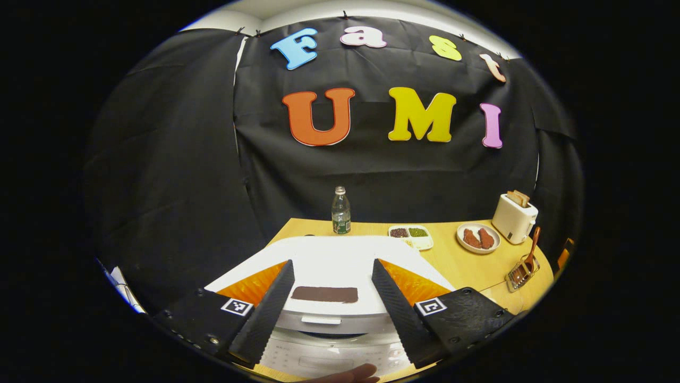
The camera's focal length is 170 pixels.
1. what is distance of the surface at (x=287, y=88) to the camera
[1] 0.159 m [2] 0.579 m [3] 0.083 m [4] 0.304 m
[2]
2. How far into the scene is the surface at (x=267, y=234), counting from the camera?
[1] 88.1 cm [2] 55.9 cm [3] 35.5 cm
[1]
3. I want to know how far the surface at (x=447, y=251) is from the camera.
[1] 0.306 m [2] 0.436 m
[2]
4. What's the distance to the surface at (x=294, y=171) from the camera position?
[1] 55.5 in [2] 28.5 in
[2]
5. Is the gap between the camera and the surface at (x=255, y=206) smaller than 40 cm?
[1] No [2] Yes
[1]
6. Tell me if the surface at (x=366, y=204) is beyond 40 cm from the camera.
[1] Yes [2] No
[1]
